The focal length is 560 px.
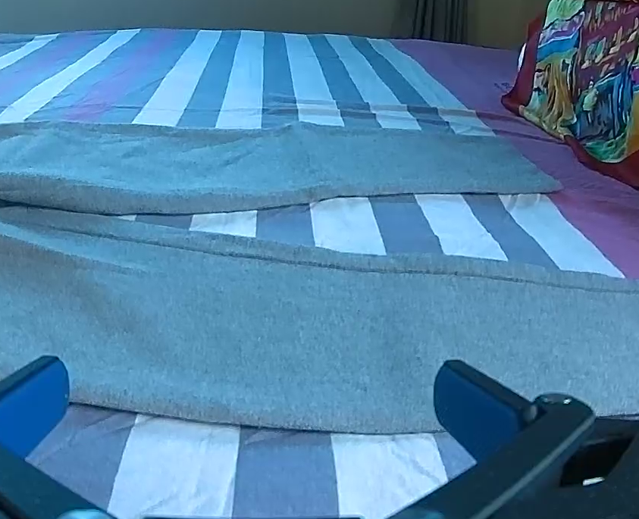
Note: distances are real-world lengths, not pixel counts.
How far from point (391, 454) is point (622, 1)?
0.749 meters

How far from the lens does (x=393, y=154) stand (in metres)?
0.612

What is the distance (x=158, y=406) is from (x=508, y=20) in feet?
7.369

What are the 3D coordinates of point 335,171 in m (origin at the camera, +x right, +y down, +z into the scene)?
(0.016, -0.087, 0.553)

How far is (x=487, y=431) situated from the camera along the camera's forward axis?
0.107 metres

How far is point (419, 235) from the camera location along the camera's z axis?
0.465m

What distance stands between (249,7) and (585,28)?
142.5 cm

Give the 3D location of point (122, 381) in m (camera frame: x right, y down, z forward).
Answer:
(-0.105, 0.067, 0.285)

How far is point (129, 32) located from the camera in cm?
121.1

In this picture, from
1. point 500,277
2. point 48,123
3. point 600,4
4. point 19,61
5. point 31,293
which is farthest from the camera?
point 19,61

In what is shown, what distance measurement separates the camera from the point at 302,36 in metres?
1.231

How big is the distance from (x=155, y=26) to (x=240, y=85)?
4.140 feet

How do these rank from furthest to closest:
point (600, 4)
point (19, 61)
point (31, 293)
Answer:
point (19, 61) → point (600, 4) → point (31, 293)

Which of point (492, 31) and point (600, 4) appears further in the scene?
point (492, 31)

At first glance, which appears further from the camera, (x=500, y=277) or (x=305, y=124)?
(x=305, y=124)

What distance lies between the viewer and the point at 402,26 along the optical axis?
1986mm

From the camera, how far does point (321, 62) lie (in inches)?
39.77

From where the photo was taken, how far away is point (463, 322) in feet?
1.201

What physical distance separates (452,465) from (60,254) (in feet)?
0.938

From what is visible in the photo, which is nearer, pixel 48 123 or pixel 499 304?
pixel 499 304

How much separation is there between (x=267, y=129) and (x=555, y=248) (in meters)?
0.341

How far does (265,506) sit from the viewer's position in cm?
23.4

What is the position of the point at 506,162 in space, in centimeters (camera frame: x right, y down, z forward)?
(22.6, -11.2, 63.8)
